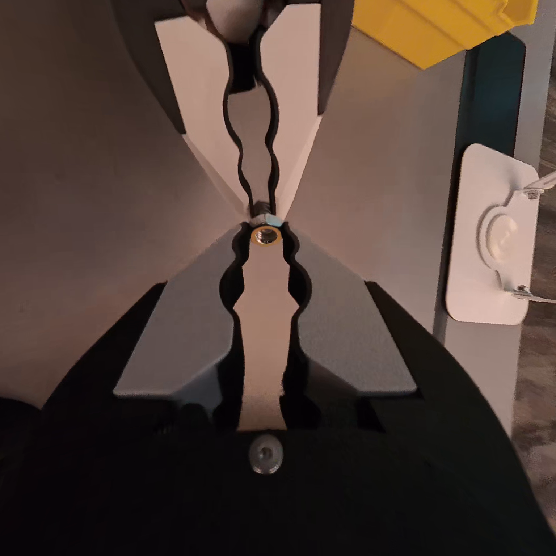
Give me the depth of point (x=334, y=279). 9.7 cm.
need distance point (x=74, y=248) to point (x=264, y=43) 18.9 cm.
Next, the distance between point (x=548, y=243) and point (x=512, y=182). 185.6 cm.
